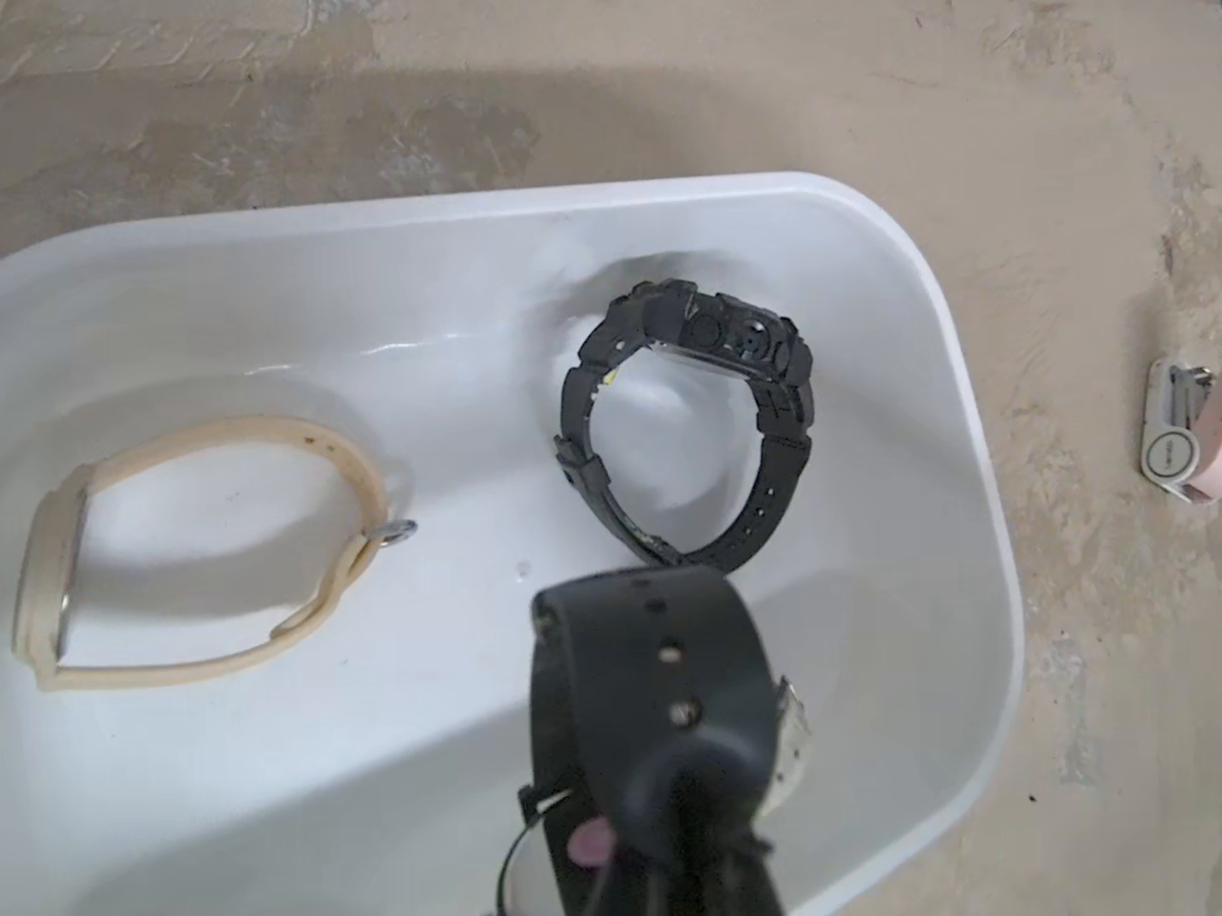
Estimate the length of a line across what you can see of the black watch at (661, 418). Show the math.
Real size ≈ 7.6 cm
Endpoints: (564, 381), (801, 472)
Size in the image = √((801 - 564)² + (472 - 381)²) = 254 px
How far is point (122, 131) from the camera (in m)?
0.203
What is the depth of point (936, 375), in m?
0.242
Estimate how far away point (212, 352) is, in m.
0.194
